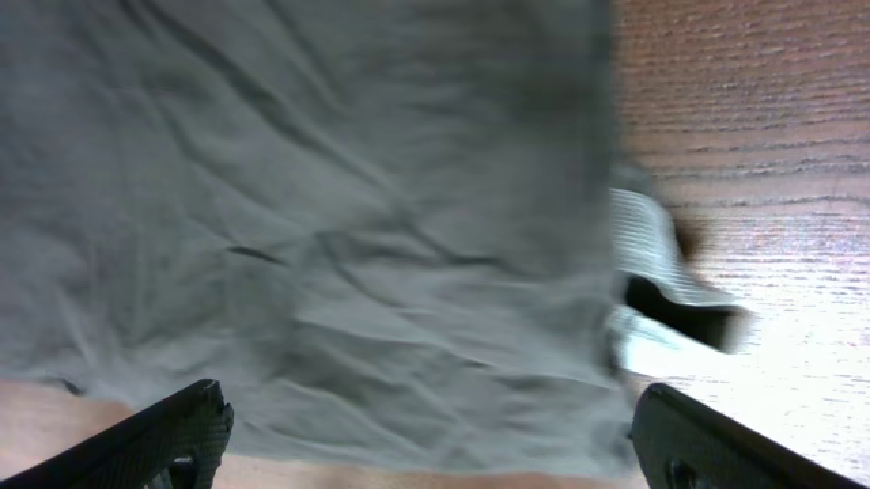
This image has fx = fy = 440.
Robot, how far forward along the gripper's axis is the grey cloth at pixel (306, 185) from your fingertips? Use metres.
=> Estimated 0.116m.
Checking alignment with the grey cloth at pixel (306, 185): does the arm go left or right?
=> Left, that's it.
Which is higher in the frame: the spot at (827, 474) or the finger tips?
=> The finger tips are higher in the frame.
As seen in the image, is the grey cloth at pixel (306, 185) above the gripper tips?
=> Yes.
